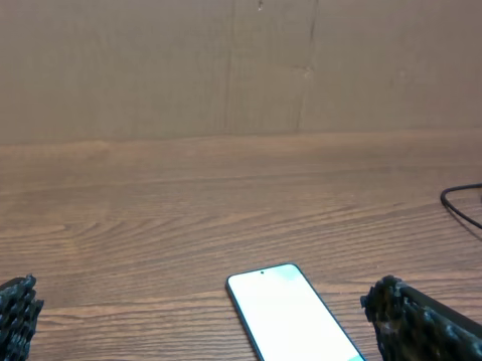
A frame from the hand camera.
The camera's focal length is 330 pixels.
- distance camera the phone at [294, 330]
A rough figure will do.
- 0.27 metres
- Is the phone at [294, 330] left or right of the gripper, and by how much? A rough figure will do.
- 0.08 metres right
